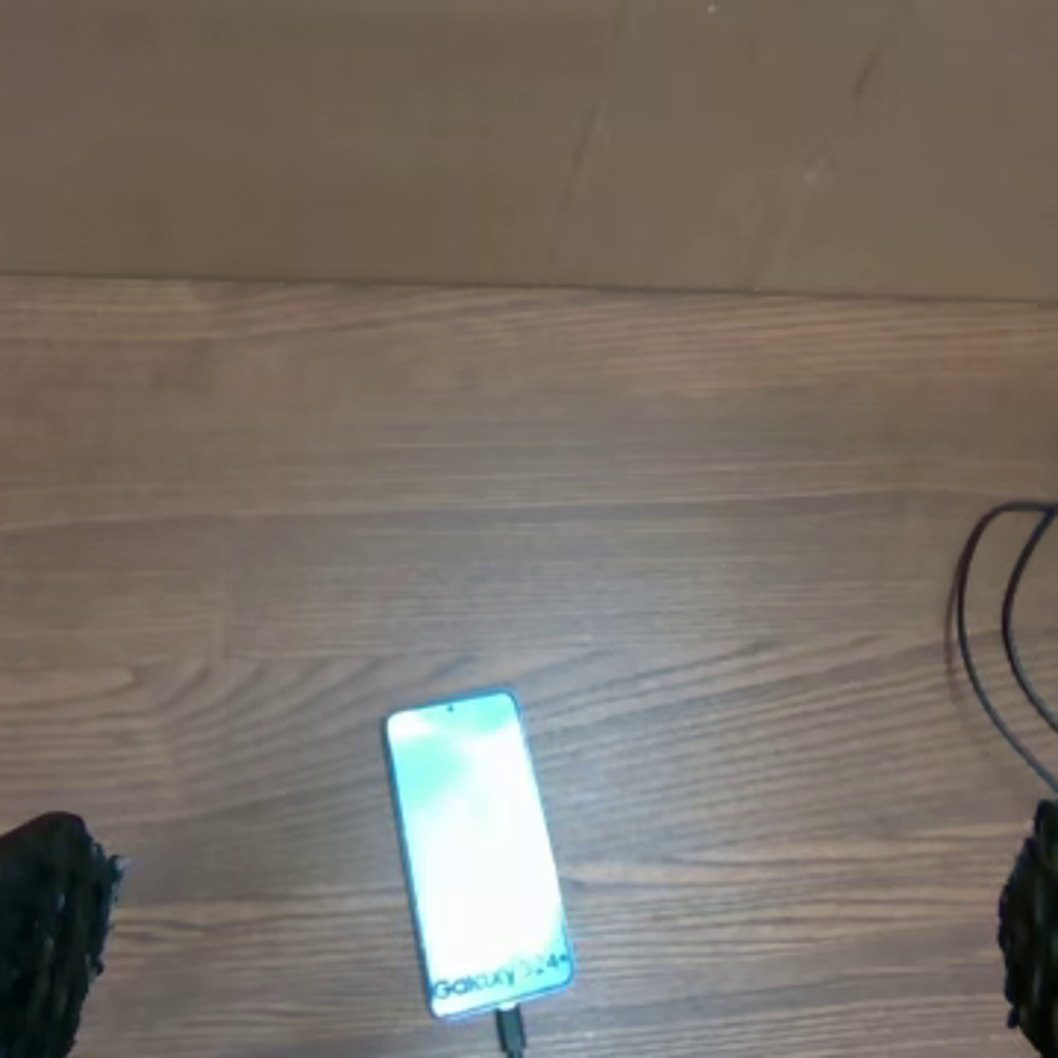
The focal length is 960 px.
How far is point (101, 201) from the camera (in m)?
0.550
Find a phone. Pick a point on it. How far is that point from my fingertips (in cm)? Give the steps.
Where the fingertips would meet: at (560, 869), depth ≈ 9.5 cm
Phone: at (471, 827), depth ≈ 51.3 cm
Ahead = object depth - fingertip depth = 51.3 - 9.5 = 41.8 cm
Right of the fingertips ≈ -5.2 cm
Down from the fingertips ≈ 12.5 cm
Total distance = sqrt(ahead^2 + right^2 + down^2) = sqrt(41.8^2 + (-5.2)^2 + 12.5^2) = 43.9 cm
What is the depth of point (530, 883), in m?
0.508
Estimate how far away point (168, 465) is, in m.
0.567
